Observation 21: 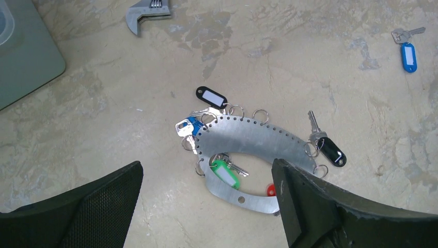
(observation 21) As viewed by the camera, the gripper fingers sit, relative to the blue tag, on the left.
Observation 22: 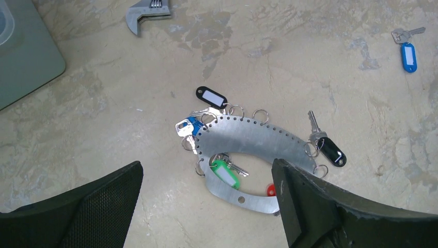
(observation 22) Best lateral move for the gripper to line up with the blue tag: right.
